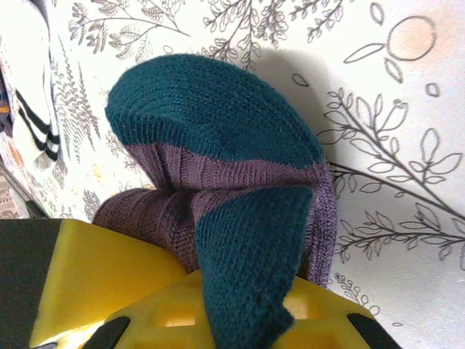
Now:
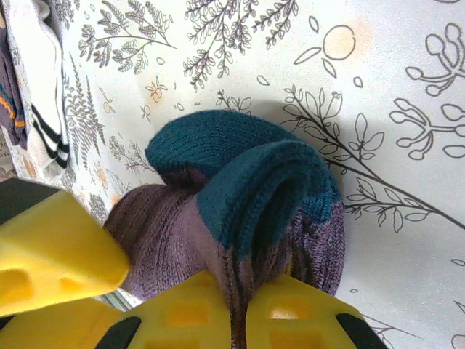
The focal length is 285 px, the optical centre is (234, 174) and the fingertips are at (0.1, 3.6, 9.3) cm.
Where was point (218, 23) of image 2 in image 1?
[244, 7]
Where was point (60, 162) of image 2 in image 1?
[50, 154]
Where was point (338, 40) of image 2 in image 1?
[409, 35]
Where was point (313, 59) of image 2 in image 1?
[371, 58]
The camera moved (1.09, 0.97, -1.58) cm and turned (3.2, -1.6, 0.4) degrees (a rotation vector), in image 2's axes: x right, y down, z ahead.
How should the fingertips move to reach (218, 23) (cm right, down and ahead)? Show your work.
In image 1: (244, 7)
Lens distortion: small
With the camera's turn undone = (244, 7) rotated by (-3.2, 1.6, -0.4) degrees = (250, 27)
Disparity in x = 250 - 218 = 32 px
Pixels from centre = 250 - 234 = 16 px
Depth = (focal length · move right - pixels from centre · move ahead) / disparity = (285 · 1.09 - 16 · (-1.58)) / 32 = (310.65 - (-25.28)) / 32 = 335.93 / 32 = 10.5 cm
Right of the camera = (x - centre x) · depth / focal length = (218 - 234) · 10.5 / 285 = -0.6 cm
Down from the camera = (y - centre y) · depth / focal length = (23 - 174) · 10.5 / 285 = -5.6 cm
From the fingertips = (right, down, depth) - fingertips = (-0.6, -5.6, 10.5) - (0.1, 3.6, 9.3) = (-0.7, -9.2, 1.2) cm
Between the fingers? no
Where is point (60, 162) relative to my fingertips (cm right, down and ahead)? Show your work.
In image 1: (50, 154)
Lens distortion: small
With the camera's turn undone = (50, 154) rotated by (-3.2, 1.6, -0.4) degrees = (61, 171)
Disparity in y = 171 - 162 = 9 px, too small to triangulate
Estimated depth ≈ 28.2 cm
Right of the camera ≈ -17.5 cm
Down from the camera ≈ -1.2 cm
From the fingertips = (right, down, depth) - fingertips = (-17.5, -1.2, 28.2) - (0.1, 3.6, 9.3) = (-17.6, -4.8, 18.9) cm
Between the fingers? no
